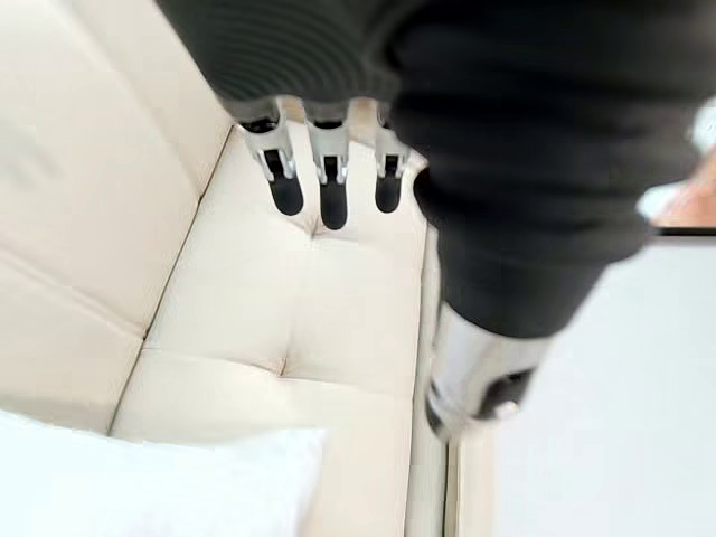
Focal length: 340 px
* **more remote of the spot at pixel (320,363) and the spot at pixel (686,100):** The spot at pixel (320,363)
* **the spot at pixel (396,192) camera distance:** 0.180 m
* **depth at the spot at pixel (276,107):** 0.136 m
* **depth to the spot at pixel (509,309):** 0.070 m
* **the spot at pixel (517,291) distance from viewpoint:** 0.066 m
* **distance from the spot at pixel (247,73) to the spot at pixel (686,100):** 0.078 m
